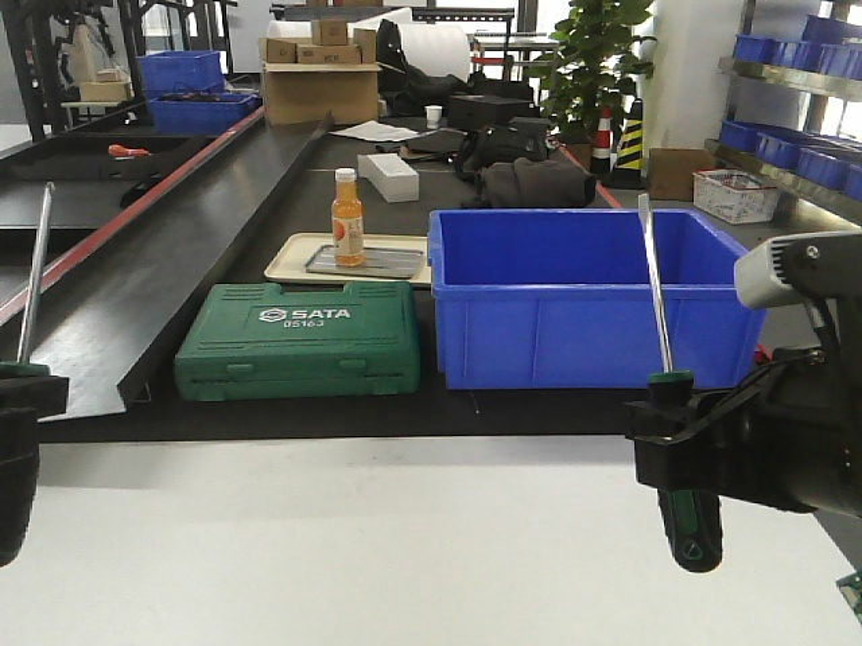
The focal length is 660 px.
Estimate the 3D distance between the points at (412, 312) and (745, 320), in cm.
48.7
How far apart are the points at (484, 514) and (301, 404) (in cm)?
31.1
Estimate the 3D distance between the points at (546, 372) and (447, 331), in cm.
15.2
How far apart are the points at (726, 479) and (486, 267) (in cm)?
95.2
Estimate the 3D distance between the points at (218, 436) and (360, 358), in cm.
23.0
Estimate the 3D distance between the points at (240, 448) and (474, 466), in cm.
32.7
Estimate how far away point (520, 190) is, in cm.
159.4
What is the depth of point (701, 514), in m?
0.353
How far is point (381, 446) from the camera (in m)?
0.930
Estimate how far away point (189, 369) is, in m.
0.925
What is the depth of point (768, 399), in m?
0.286
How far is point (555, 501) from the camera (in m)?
0.829
